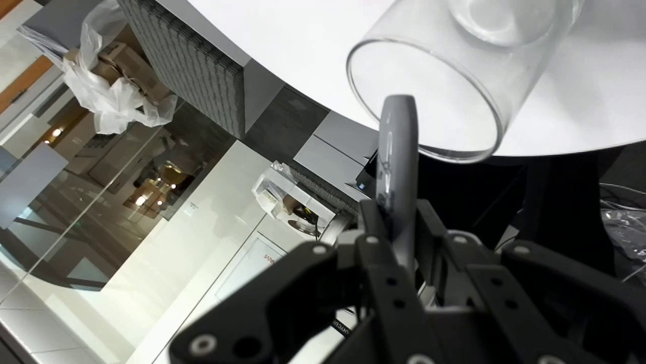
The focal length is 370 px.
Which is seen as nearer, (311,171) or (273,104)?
(311,171)

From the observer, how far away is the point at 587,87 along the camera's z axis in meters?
0.216

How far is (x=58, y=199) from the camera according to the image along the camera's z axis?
4.097 meters

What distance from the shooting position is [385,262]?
4.40 inches

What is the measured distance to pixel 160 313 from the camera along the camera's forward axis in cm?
377.9

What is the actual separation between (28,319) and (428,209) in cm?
448.9

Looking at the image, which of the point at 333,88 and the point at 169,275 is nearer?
the point at 333,88

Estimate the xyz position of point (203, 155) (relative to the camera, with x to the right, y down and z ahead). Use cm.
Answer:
(-146.0, -32.1, 441.5)

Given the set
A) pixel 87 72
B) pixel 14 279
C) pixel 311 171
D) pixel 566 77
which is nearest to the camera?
pixel 566 77

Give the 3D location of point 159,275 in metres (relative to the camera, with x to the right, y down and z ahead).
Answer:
(-1.768, 0.980, 3.929)

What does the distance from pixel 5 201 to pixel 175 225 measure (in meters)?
1.811

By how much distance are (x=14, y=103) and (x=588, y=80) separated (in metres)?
3.419

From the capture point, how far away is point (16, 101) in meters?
2.645

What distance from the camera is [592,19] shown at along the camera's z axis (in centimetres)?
18.4

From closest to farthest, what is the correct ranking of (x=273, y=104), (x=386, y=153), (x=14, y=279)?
(x=386, y=153) < (x=273, y=104) < (x=14, y=279)

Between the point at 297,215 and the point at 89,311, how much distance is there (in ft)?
10.618

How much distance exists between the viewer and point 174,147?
4.353 meters

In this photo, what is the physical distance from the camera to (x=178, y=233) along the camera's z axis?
13.335 ft

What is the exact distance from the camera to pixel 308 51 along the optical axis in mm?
396

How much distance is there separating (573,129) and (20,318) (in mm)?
4480

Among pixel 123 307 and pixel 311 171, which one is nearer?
pixel 311 171

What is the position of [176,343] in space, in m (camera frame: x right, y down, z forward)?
(-0.033, 0.035, 0.082)

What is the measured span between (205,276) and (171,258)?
45.7cm
